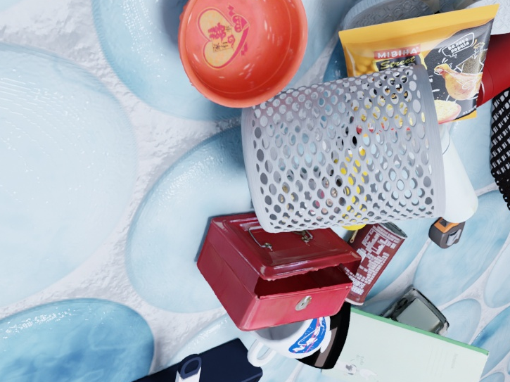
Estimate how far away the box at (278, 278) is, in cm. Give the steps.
Opposite edges: (197, 265), (359, 265)
Physical span parallel to the image plane ≈ 19.4 cm
Span in the image = 359 − 197 = 162 px
Focal length ≈ 650 px
Depth = focal length × physical span / span in the image = 650 × 19.4 / 162 = 77.8 cm
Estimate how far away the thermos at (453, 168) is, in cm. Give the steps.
Opposite edges: (452, 123), (436, 217)
Physical span parallel to the image plane ≈ 13.9 cm
Span in the image = √((452 − 436)² + (217 − 123)²) = 95 px
Depth = focal length × physical span / span in the image = 650 × 13.9 / 95 = 95.1 cm
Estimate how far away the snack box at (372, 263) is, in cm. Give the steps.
Opposite edges: (395, 224), (345, 300)
Physical span parallel to the image plane ≈ 13.2 cm
Span in the image = √((395 − 345)² + (300 − 224)²) = 91 px
Depth = focal length × physical span / span in the image = 650 × 13.2 / 91 = 94.3 cm
